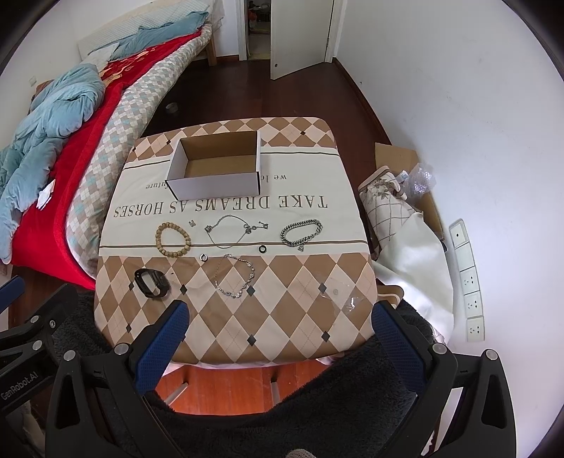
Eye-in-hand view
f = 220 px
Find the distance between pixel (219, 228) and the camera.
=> Somewhere near 0.399 m.
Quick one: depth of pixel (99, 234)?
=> Pixel (99, 234) sits about 0.433 m away.
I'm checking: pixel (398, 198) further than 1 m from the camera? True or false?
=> false
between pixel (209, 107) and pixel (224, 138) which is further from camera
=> Pixel (209, 107), by depth.
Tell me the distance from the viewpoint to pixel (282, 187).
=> Its depth is about 0.439 m.
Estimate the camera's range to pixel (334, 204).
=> 0.428 m or so.
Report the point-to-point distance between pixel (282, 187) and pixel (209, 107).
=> That's roughly 1.236 m.
